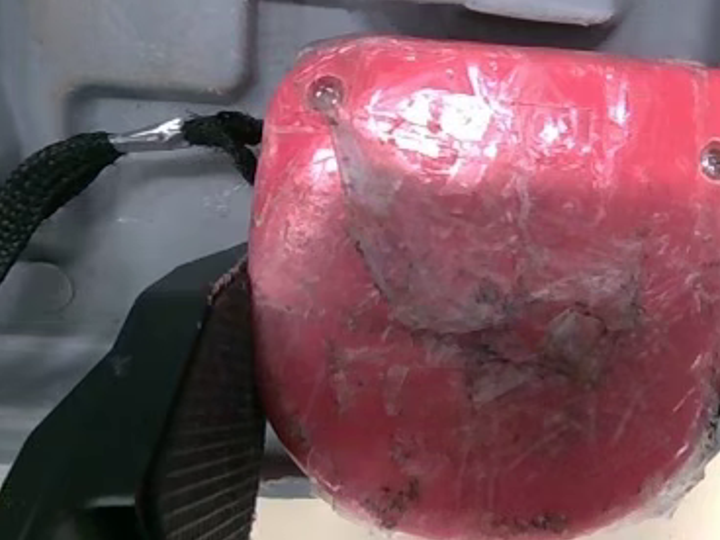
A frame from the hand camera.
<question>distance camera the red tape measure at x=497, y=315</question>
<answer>3.2 inches or so.</answer>
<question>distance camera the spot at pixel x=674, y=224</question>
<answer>3.2 inches or so.</answer>
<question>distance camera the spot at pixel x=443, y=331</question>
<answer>3.3 inches or so.</answer>
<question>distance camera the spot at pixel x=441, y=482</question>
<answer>3.4 inches or so.</answer>
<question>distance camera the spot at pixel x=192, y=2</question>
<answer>3.8 inches or so.</answer>
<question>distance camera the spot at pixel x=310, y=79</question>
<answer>3.4 inches or so.</answer>
